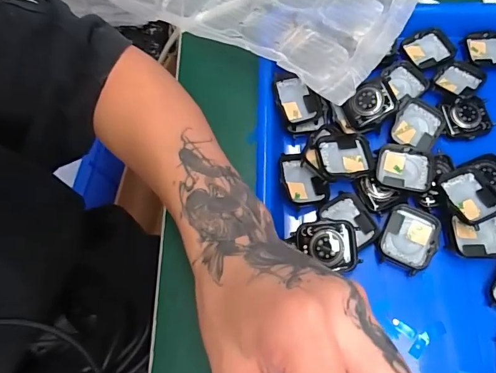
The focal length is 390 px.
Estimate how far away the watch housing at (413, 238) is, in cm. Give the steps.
Endpoints: (422, 210), (397, 265)
Physical size ≈ 4.4 cm
Size in pixels = √((422 − 397)² + (265 − 210)²) = 60 px
Depth = focal length × physical size / size in pixels = 390 × 4.4 / 60 = 28.6 cm
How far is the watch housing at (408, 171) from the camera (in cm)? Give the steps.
Endpoints: (376, 162), (434, 174)
Physical size ≈ 4.6 cm
Size in pixels = √((434 − 376)² + (174 − 162)²) = 59 px
Depth = focal length × physical size / size in pixels = 390 × 4.6 / 59 = 30.4 cm
